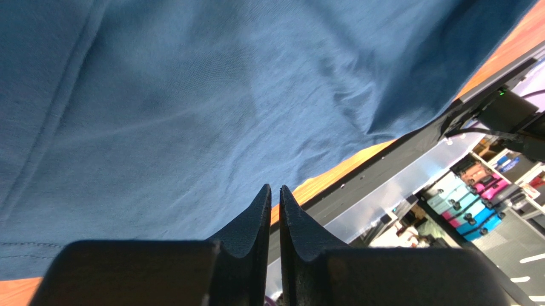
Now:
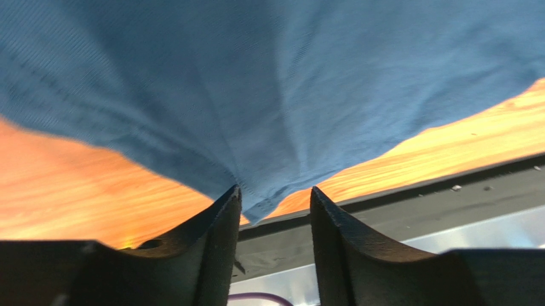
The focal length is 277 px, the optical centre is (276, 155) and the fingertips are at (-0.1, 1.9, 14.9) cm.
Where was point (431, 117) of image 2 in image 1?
[305, 176]
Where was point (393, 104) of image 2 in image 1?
[282, 177]
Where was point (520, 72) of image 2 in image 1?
[343, 149]
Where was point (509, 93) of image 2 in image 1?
[340, 159]
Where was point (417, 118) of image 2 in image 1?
[298, 177]
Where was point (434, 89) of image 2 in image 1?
[299, 165]
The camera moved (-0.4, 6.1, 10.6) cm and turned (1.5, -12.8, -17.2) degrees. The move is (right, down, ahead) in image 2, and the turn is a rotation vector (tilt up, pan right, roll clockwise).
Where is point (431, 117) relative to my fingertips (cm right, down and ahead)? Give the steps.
Match in image 1: (305, 176)
Lens distortion: small
Corrected for the turn = (305, 176) rotated by (-1.5, 12.8, 17.2) degrees = (360, 202)
Disparity in y = 202 − 117 = 85 px
Pixels from centre = 202 − 155 = 47 px
Depth = (focal length × move down − pixels from centre × move ahead) / disparity = (277 × 6.1 − 47 × 10.6) / 85 = (1689.7 − 498.2) / 85 = 1191.5 / 85 = 14.0 cm
Right of the camera = (x − centre x) × depth / focal length = (431 − 276) × 14.0 / 277 = 7.8 cm
Down from the camera = (y − centre y) × depth / focal length = (117 − 155) × 14.0 / 277 = -1.9 cm
From the fingertips = (right, down, depth) − fingertips = (7.8, -1.9, 14.0) − (-0.1, 1.9, 14.9) = (7.9, -3.8, -0.9) cm
Would the fingertips close on that exact spot? no
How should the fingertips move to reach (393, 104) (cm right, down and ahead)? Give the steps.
Match in image 1: (282, 177)
Lens distortion: small
Corrected for the turn = (282, 177) rotated by (-1.5, 12.8, 17.2) degrees = (336, 195)
Disparity in y = 195 − 104 = 91 px
Pixels from centre = 195 − 155 = 40 px
Depth = (focal length × move down − pixels from centre × move ahead) / disparity = (277 × 6.1 − 40 × 10.6) / 91 = (1689.7 − 424) / 91 = 1265.7 / 91 = 13.9 cm
Right of the camera = (x − centre x) × depth / focal length = (393 − 276) × 13.9 / 277 = 5.9 cm
Down from the camera = (y − centre y) × depth / focal length = (104 − 155) × 13.9 / 277 = -2.6 cm
From the fingertips = (right, down, depth) − fingertips = (5.9, -2.6, 13.9) − (-0.1, 1.9, 14.9) = (6.0, -4.5, -1.0) cm
Would the fingertips close on that exact spot? no
